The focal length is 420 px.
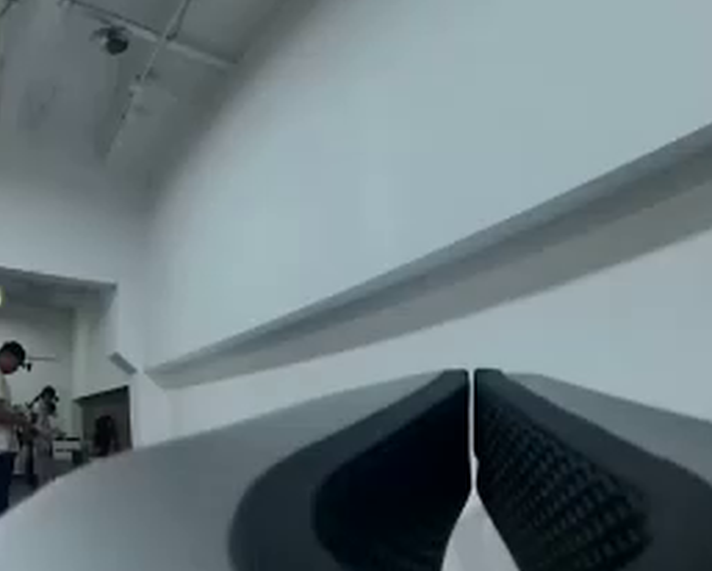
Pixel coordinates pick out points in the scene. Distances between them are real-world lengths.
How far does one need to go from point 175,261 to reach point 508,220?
2239 millimetres

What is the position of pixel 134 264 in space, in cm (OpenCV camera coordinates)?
(-172.7, -10.0, 326.5)

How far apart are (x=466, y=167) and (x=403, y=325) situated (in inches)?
22.06

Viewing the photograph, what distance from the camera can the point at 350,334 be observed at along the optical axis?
4.965 feet

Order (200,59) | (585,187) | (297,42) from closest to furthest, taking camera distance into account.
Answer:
(585,187), (297,42), (200,59)

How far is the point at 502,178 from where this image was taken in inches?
34.01

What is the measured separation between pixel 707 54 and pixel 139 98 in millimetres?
3014

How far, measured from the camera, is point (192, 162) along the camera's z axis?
2.587 meters

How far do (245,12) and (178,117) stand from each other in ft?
3.473

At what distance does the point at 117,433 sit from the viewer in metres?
4.361

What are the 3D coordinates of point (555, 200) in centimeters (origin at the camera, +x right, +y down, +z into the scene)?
(40.9, -16.3, 78.6)

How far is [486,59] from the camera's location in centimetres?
90.2

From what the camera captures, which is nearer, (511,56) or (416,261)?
(511,56)

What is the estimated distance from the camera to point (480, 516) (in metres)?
0.590

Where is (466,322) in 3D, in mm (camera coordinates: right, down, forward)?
(295, 109, 1131)

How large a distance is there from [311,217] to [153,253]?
6.784 feet

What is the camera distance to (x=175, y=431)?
2.911 m

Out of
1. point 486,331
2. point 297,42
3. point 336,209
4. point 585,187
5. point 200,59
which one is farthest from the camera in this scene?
point 200,59

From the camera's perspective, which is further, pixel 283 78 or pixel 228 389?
pixel 228 389

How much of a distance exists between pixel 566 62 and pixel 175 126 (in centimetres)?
283.5

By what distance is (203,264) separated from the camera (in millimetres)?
2216

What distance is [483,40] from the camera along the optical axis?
91.1 centimetres
